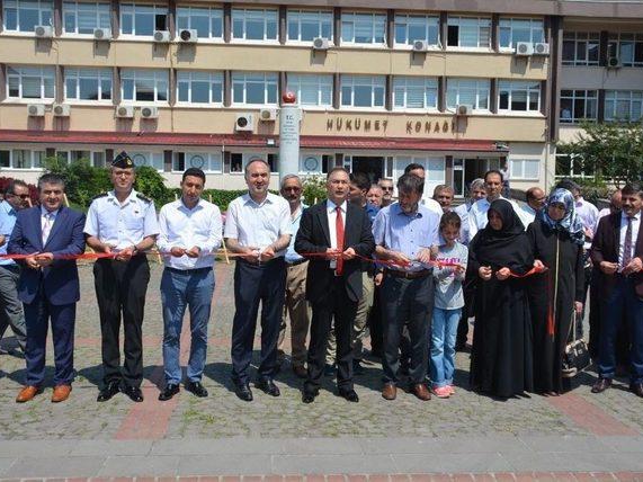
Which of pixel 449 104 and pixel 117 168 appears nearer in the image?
pixel 117 168

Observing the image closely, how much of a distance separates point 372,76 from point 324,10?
4.50m

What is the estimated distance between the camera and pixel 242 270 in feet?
21.2

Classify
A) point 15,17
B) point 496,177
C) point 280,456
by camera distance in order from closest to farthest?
point 280,456
point 496,177
point 15,17

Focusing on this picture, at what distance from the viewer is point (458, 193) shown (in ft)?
131

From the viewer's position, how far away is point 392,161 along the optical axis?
3873 centimetres

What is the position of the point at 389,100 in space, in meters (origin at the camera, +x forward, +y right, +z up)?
(38.73, 3.91, 8.11)

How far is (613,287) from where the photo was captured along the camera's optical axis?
280 inches

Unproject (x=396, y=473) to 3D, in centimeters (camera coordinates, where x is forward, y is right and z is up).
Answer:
(483, 54, -168)

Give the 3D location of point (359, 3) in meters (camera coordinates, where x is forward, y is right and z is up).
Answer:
(37.24, 2.13, 13.19)

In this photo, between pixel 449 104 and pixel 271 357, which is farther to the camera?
pixel 449 104

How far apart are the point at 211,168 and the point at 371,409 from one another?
3289 cm

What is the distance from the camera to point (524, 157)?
39613mm

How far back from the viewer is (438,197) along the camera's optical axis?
842cm

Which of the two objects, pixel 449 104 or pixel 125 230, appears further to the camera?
pixel 449 104

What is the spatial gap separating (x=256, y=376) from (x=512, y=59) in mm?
35995

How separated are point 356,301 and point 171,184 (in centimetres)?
3237

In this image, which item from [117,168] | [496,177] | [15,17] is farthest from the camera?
[15,17]

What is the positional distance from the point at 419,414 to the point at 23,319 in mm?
4850

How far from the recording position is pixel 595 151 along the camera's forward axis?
121ft

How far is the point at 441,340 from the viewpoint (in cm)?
677

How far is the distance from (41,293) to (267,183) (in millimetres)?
2402

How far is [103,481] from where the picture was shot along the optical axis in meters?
4.56
